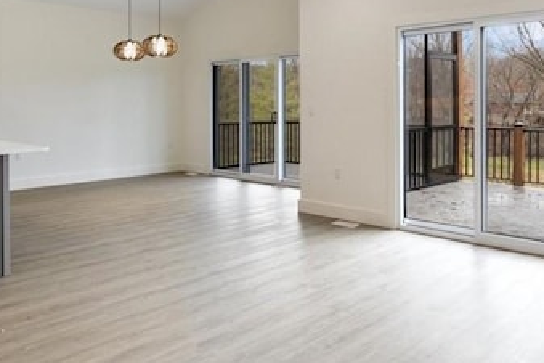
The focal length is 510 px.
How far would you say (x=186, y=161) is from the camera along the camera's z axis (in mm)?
10022

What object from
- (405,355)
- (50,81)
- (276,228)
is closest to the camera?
(405,355)

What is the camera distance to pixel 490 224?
4.58 meters

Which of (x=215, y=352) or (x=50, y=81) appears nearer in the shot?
(x=215, y=352)

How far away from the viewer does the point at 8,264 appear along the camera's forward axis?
14.3 ft

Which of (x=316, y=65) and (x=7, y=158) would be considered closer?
(x=7, y=158)

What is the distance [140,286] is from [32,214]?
10.6 feet

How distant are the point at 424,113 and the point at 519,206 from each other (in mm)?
1364

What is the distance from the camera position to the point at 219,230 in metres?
5.42

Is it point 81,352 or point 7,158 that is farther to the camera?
point 7,158

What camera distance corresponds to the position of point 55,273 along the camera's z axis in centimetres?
429

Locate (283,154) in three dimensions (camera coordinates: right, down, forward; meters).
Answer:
(0.21, -0.44, 8.24)

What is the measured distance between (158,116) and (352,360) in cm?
780

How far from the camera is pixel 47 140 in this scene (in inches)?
339

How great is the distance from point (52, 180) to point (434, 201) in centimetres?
606

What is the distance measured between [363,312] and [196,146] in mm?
7025

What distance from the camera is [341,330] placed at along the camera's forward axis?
3.00 metres

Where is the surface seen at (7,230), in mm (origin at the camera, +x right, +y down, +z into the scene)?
(-1988, 344, 4334)

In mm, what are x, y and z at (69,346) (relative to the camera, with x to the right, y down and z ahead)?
(-1044, 852, 3031)

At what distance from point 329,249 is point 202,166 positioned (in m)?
5.45

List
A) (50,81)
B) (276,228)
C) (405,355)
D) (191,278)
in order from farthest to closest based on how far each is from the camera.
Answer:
1. (50,81)
2. (276,228)
3. (191,278)
4. (405,355)

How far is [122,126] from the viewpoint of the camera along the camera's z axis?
9337 mm

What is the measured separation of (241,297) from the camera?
3.56 metres
